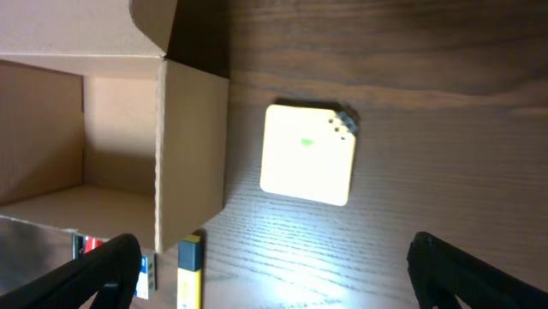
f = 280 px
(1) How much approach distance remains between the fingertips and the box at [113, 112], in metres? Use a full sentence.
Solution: The forward distance from the fingertips along the tool axis to the box at [113, 112] is 0.230 metres.
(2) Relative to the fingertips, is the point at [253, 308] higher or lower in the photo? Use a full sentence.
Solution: In the photo, the point at [253, 308] appears lower than the fingertips.
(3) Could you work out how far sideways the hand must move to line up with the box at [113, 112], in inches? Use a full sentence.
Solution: Measured sideways from the fingers, the position of the box at [113, 112] is 7.1 inches left.
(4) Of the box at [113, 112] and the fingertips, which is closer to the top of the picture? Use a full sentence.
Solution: The box at [113, 112] is closer to the top edge than the fingertips.
